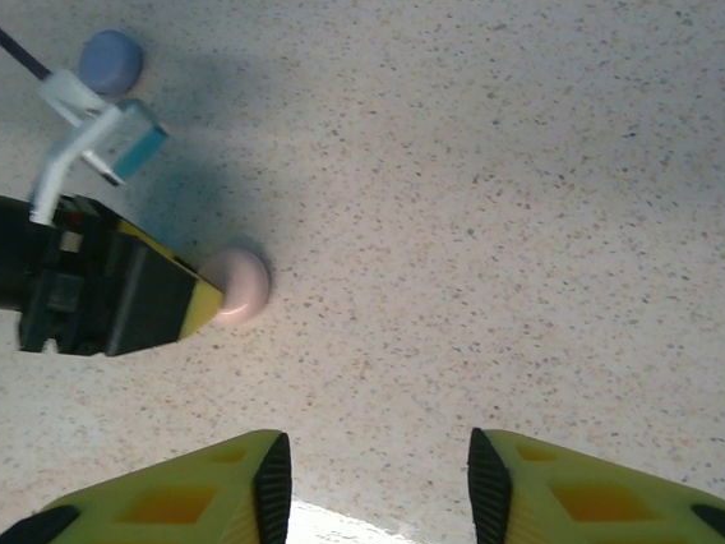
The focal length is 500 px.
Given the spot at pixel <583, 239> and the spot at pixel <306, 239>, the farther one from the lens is the spot at pixel <306, 239>.
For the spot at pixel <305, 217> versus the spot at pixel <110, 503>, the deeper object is the spot at pixel <305, 217>.
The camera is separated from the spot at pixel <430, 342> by 29.0 centimetres.
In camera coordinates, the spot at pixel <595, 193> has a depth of 27.2 centimetres.
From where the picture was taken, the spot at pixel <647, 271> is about 25.9 centimetres away.
